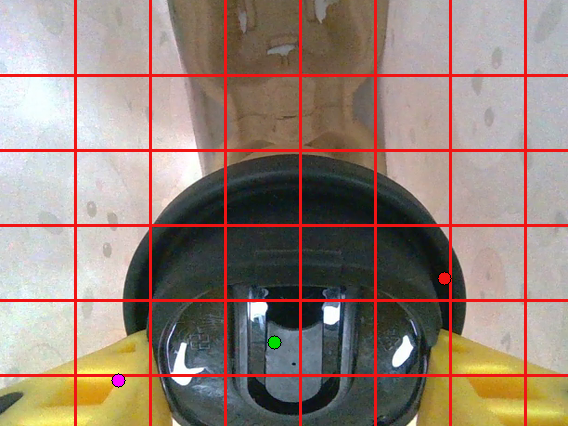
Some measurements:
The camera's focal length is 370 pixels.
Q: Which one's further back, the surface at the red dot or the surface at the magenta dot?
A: the surface at the red dot
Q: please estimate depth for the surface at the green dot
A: roughly 7.8 centimetres
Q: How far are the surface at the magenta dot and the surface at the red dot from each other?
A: roughly 7.6 centimetres
